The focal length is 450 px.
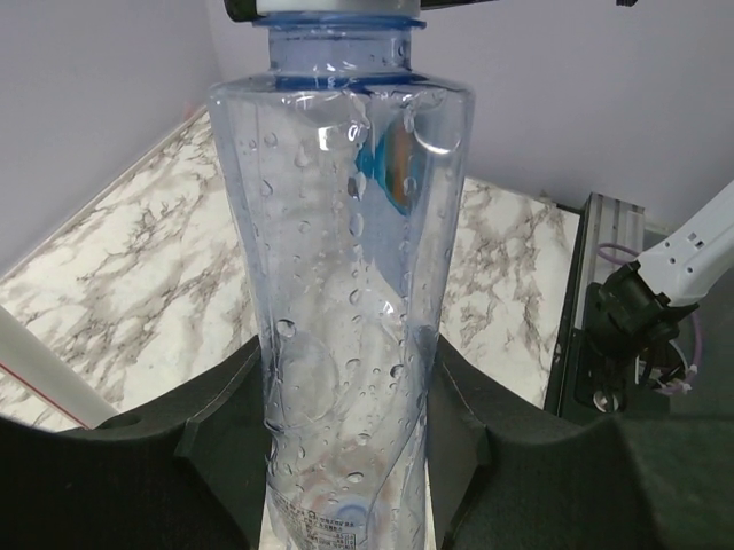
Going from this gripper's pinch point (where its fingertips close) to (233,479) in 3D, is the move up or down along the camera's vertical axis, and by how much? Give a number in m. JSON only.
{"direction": "down", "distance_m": 0.021}

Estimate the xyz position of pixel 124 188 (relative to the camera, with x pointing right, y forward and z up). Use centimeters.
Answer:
(-39.6, 71.7, 14.8)

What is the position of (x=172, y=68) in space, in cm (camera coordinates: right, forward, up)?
(-34.4, 77.2, 36.9)

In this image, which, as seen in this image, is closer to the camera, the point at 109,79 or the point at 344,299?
the point at 344,299

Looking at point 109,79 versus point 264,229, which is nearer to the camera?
point 264,229

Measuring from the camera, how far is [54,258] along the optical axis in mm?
624

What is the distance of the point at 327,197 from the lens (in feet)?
0.268

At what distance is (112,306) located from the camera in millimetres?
585

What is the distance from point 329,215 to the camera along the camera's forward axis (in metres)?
0.083

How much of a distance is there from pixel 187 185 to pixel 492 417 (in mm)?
751

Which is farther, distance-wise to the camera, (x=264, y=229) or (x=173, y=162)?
(x=173, y=162)

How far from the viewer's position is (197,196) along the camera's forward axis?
2.359 feet

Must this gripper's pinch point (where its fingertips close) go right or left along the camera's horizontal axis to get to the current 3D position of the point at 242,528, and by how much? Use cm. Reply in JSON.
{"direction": "left", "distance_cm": 2.1}

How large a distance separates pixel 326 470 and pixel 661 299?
47.2 cm

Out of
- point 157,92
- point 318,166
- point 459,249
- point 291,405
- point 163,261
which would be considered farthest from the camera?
point 157,92

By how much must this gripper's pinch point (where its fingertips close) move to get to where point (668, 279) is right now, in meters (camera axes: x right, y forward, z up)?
(0.311, 0.306, 0.020)

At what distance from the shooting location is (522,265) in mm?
687

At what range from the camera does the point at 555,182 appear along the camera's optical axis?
2.628ft

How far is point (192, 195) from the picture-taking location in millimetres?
718

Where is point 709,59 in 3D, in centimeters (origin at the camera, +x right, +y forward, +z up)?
(44.4, 58.3, 29.1)

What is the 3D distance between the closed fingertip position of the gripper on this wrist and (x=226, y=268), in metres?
0.527

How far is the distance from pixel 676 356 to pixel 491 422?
26.31 inches

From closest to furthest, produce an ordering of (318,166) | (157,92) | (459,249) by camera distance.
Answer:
(318,166) < (459,249) < (157,92)

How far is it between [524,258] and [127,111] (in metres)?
0.671

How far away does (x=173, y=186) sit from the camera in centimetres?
72.8

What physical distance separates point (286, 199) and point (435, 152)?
29mm
